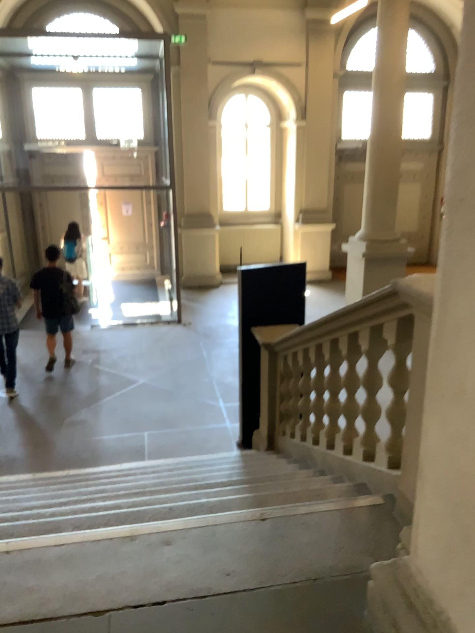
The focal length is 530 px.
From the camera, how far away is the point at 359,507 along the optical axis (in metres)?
2.31

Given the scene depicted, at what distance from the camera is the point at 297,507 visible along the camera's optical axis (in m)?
2.34

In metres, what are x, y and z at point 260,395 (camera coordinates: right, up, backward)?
(0.21, -0.79, -4.86)

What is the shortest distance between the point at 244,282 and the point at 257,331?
0.56 metres

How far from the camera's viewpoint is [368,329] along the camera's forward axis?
2.69 m

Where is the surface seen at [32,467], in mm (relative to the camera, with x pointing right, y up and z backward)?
(-1676, -1295, -4336)

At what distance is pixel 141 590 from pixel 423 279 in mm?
1508

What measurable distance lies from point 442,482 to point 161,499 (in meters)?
1.78

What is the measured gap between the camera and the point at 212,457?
3973 millimetres

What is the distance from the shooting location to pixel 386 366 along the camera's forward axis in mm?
2605

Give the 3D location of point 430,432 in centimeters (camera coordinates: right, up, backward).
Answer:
(53, -34, -145)

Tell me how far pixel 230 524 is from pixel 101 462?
2563 millimetres

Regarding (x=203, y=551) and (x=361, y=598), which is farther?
(x=203, y=551)

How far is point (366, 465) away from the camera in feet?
9.18

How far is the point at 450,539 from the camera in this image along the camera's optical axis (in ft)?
4.53

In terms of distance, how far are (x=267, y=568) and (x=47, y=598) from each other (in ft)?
2.57

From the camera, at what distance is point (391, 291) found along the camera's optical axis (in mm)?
2297

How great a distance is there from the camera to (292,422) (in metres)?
4.25

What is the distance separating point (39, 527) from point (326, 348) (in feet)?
6.20
